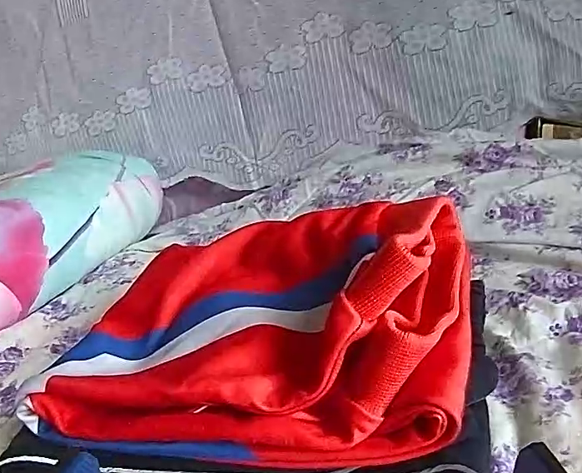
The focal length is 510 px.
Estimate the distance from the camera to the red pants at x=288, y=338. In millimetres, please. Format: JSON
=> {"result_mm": 247}
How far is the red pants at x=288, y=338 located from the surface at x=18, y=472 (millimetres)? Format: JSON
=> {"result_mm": 168}
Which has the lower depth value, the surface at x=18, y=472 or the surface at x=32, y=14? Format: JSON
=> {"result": "surface at x=18, y=472"}
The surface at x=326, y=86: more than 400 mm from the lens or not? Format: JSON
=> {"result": true}
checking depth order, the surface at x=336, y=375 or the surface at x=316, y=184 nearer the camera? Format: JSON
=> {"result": "surface at x=336, y=375"}
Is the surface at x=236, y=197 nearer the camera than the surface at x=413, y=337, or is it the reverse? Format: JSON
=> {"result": "surface at x=413, y=337"}
